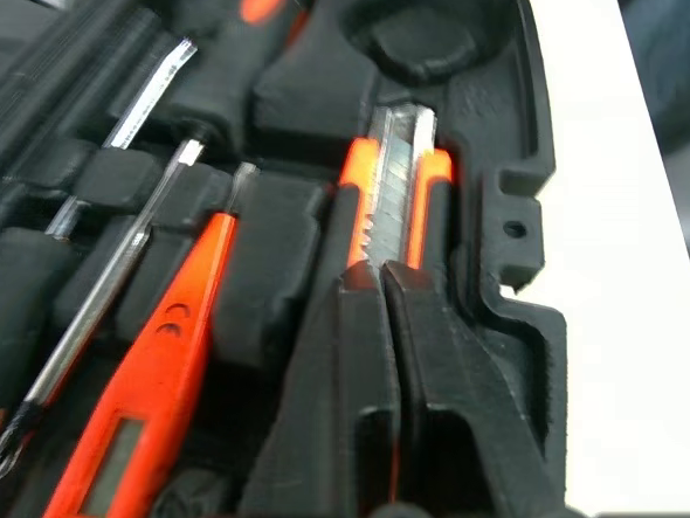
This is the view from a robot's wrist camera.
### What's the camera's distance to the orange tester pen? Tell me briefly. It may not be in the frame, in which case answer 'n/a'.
The range from the camera to the orange tester pen is 82 mm.

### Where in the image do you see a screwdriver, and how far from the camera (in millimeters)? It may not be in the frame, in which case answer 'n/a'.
(117, 287), 102 mm

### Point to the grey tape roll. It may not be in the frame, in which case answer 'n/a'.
n/a

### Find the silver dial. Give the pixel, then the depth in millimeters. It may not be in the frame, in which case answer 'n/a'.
n/a

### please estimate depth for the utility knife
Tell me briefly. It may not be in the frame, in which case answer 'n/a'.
In this image, the depth of the utility knife is roughly 118 mm.

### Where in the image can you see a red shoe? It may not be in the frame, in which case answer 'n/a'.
n/a

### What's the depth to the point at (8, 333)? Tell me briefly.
The point at (8, 333) sits 93 mm from the camera.

